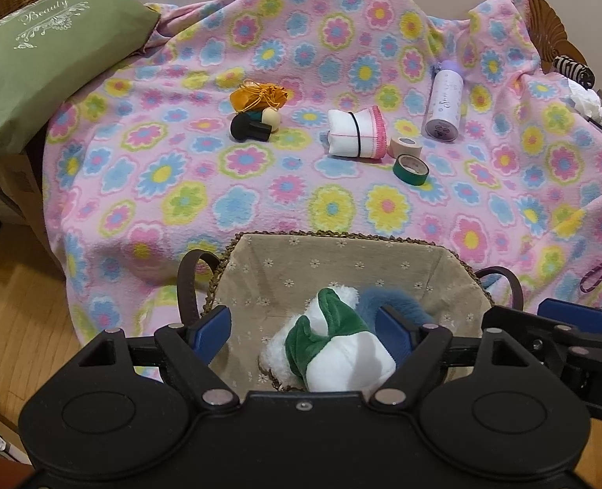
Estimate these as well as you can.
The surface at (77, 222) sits 0.273 m from the camera.
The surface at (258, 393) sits 0.062 m from the camera.
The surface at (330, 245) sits 0.285 m from the camera.
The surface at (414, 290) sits 0.304 m from the camera.
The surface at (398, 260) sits 0.292 m from the camera.
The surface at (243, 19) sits 0.425 m from the camera.
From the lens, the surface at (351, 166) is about 0.362 m away.
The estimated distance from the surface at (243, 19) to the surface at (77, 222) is 0.455 m.
